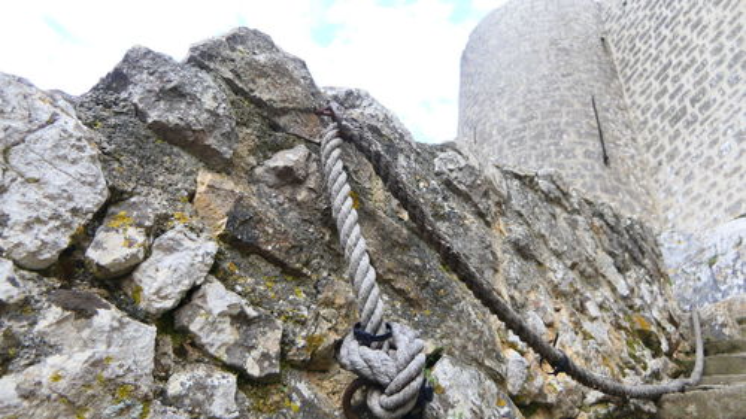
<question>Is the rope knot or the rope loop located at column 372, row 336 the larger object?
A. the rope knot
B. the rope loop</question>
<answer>B. the rope loop</answer>
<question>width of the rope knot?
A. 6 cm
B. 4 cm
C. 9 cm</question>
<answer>C. 9 cm</answer>
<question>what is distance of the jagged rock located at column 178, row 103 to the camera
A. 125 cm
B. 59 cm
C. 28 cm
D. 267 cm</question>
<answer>A. 125 cm</answer>
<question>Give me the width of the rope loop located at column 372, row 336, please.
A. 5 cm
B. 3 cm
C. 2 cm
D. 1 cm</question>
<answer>B. 3 cm</answer>
